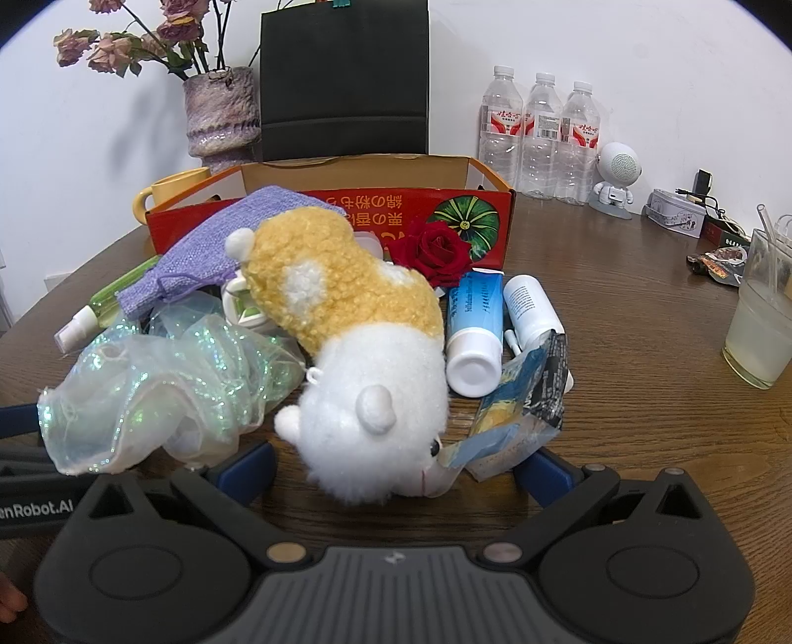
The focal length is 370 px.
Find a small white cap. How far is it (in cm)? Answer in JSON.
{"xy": [474, 351], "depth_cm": 17.1}
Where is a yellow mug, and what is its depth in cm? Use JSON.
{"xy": [174, 184], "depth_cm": 39.8}
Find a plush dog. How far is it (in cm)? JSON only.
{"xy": [367, 421], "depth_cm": 10.5}
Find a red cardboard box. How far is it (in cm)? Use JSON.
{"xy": [383, 193], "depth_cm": 25.7}
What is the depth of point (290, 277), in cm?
14.2
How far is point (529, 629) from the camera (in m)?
0.04
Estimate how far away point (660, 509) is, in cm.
6.3
